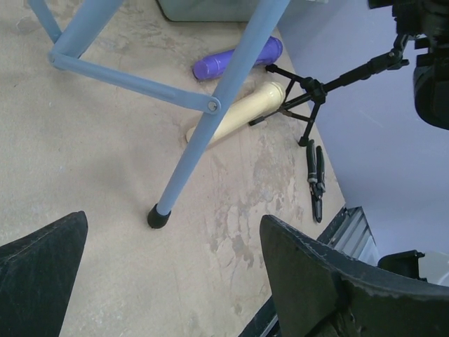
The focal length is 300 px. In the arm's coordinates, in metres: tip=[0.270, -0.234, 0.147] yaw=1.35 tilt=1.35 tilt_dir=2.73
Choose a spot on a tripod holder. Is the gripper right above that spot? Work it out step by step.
Tripod holder: pixel (389, 61)
Where the gripper would land: (68, 254)
Offset right in the picture: about 0.325 m
Offset up in the picture: about 0.273 m
Picture right, in the arm's axes = (cos(yaw), sin(yaw)) = (cos(1.35), sin(1.35)) = (0.219, 0.976)
Picture up, in the arm's axes = (-sin(yaw), cos(yaw)) = (-0.976, 0.219)
Move = offset right * picture right + offset up * picture up = 0.325 * (0.219, 0.976) + 0.273 * (-0.976, 0.219) = (-0.195, 0.377) m
Target = tip + move = (0.270, -0.234) + (-0.195, 0.377) = (0.075, 0.143) m
Distance to move = sqrt((-0.195)^2 + 0.377^2) = 0.424 m
Lined up (within 0.02 m)? 0.424 >= 0.02, so no
